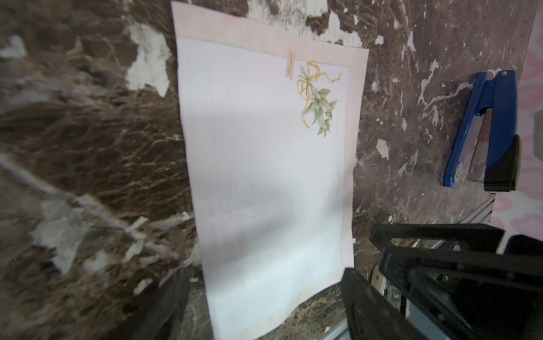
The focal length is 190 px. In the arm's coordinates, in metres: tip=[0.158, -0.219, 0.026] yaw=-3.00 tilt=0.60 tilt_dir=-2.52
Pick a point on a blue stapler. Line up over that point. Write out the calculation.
Blue stapler: at (481, 129)
Where the gripper would land: (242, 254)
Error right in the image ≈ 0.340 m
Error up in the image ≈ 0.066 m
Image right, in the arm's axes = (cos(yaw), sin(yaw)) = (cos(-3.00), sin(-3.00)) = (-0.990, -0.141)
Image up, in the arm's axes = (-sin(yaw), cos(yaw)) = (0.141, -0.990)
Move = error right × image right + error up × image up = 0.340 × (-0.990, -0.141) + 0.066 × (0.141, -0.990) = (-0.327, -0.113) m
Goal = tip + move = (0.158, -0.219) + (-0.327, -0.113) = (-0.169, -0.332) m
Length of the move = √((-0.327)² + (-0.113)²) = 0.346 m
Lined up before the move (within 0.02 m)? 0.346 ≥ 0.02, so no
